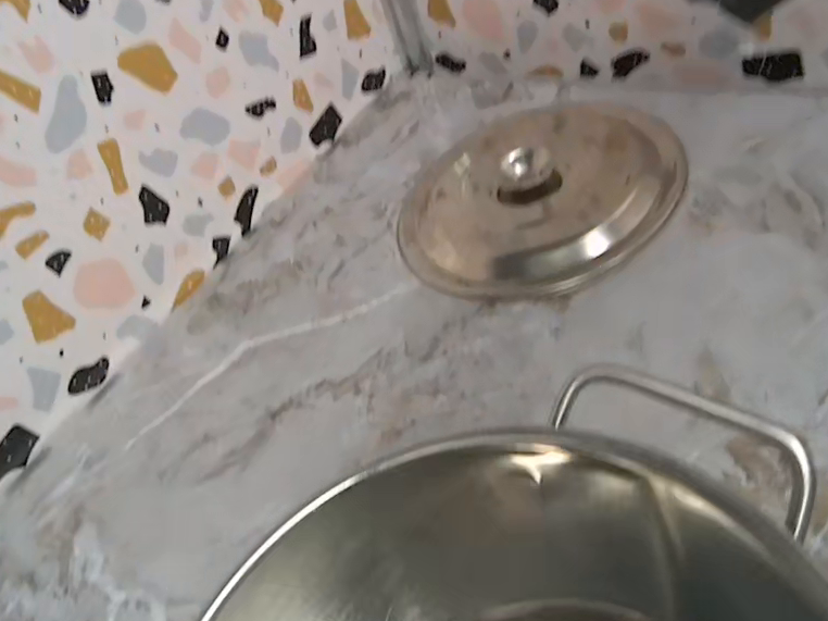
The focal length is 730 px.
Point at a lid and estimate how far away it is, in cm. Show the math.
Position in the image: (540, 220)
Edges: (398, 240), (686, 165)
Size in the image = sqrt((686 - 398)^2 + (240 - 165)^2) = 298 px
Physical size ≈ 25.9 cm
Distance from the camera = focal length * physical size / size in the image = 730 * 25.9 / 298 = 63.4 cm
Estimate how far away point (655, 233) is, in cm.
59.2
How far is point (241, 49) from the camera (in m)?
0.787
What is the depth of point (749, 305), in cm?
51.9
